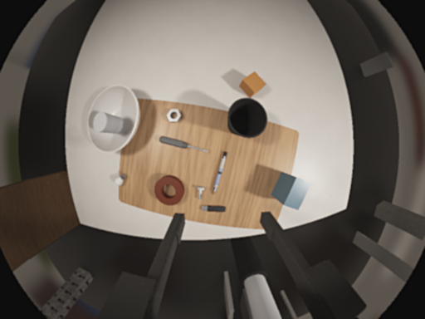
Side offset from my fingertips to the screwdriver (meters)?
Left: 0.075 m.
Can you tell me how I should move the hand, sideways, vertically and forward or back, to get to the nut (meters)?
Left: 0.095 m, up: 0.112 m, forward: 0.192 m.
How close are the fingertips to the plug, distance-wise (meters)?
0.203 m.
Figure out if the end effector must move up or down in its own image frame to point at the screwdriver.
Up.
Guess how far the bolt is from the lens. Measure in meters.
0.297 m.
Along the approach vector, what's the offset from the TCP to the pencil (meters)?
0.187 m.
